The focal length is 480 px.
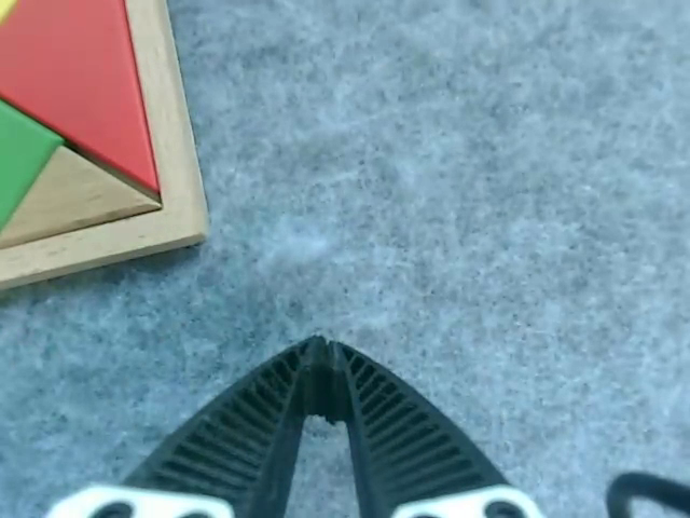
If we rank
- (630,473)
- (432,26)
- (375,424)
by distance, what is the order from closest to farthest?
(375,424) → (630,473) → (432,26)

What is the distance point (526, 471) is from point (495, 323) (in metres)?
0.039

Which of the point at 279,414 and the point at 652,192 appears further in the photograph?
the point at 652,192

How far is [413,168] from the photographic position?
14.2 cm

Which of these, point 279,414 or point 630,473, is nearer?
point 279,414

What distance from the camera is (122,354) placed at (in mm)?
137

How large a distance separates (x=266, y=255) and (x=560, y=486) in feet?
0.329

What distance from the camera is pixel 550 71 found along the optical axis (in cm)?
14.4

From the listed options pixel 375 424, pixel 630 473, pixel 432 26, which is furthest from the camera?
pixel 432 26

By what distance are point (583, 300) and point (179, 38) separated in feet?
0.466

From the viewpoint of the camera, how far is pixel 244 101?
14.6cm

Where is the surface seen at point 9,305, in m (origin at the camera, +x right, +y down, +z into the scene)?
(-0.100, 0.013, 0.140)

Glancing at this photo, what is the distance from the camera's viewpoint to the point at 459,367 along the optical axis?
0.133 metres

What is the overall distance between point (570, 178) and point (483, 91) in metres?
0.036

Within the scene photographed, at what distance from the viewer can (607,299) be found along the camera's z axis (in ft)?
0.441

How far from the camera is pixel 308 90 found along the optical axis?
0.146 m

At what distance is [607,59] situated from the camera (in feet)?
0.472

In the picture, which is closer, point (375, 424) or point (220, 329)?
point (375, 424)

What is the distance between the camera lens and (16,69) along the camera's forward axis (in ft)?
0.462

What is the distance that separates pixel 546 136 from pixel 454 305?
56 millimetres

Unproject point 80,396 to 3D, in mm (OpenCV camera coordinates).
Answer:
(-77, 38, 135)

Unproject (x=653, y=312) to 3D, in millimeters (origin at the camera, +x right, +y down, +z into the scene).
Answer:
(81, 14, 133)

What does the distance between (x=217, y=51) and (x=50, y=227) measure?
0.230 ft
